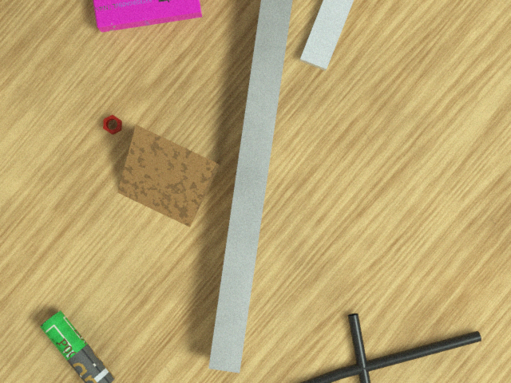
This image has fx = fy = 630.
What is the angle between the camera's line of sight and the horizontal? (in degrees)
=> 90
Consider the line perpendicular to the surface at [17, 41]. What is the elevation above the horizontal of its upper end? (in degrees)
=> 90
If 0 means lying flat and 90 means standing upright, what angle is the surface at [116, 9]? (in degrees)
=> 0
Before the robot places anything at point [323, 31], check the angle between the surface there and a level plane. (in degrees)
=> 0
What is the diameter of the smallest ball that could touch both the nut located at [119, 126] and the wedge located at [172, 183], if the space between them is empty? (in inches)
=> 0.5
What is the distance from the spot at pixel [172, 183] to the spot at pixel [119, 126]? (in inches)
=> 1.8
